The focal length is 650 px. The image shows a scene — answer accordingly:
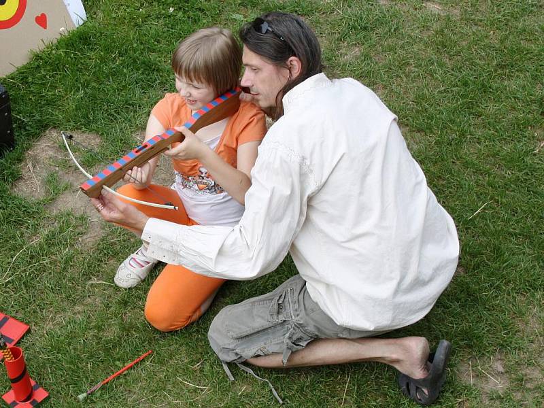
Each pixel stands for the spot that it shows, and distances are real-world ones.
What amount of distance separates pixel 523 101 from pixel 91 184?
2845mm

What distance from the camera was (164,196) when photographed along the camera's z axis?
10.9ft

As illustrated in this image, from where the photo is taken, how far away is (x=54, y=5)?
4508mm

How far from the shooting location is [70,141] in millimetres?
4172

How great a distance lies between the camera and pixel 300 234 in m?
2.53

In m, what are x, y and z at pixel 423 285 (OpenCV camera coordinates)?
(0.60, 0.32, 2.58)

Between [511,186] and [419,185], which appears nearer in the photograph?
[419,185]

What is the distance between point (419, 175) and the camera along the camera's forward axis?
2.55m

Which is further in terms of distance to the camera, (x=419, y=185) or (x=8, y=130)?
(x=8, y=130)

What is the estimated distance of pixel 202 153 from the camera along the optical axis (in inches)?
104

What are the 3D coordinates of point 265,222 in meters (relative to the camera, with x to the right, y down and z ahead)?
(-0.02, 0.06, 2.33)

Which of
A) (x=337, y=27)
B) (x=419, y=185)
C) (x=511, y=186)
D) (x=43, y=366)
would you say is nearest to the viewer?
(x=419, y=185)

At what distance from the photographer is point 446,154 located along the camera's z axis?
3.86 m

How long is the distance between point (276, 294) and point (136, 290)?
85cm

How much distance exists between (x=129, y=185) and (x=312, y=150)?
1347mm

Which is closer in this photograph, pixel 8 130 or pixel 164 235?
pixel 164 235

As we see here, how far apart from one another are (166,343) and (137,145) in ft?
4.77

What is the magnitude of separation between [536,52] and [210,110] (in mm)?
2634

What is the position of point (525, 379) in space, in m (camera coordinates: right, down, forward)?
(1.16, 0.80, 2.95)

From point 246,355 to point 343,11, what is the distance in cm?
278

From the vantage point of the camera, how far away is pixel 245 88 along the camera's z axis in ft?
8.88

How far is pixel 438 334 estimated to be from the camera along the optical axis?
3.11 meters

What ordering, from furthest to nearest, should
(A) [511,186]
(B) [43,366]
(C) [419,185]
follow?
(A) [511,186], (B) [43,366], (C) [419,185]
